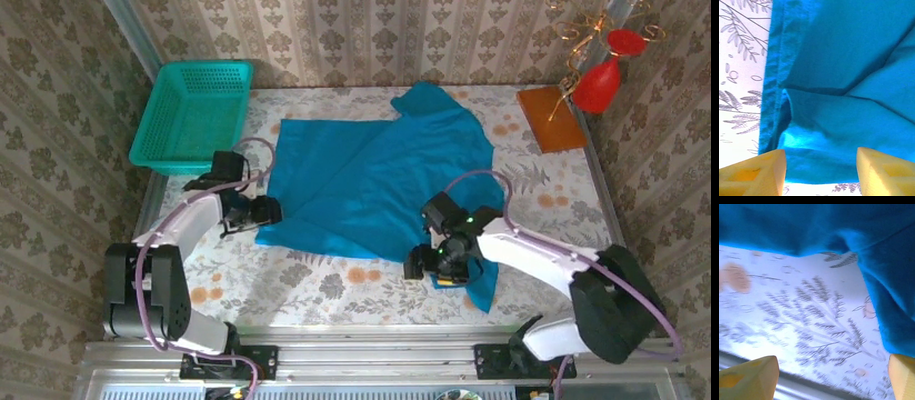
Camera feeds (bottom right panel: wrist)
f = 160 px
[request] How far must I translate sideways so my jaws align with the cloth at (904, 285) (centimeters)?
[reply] Right: 4.1 centimeters.
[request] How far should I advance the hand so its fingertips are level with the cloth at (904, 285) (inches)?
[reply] 0.7 inches.
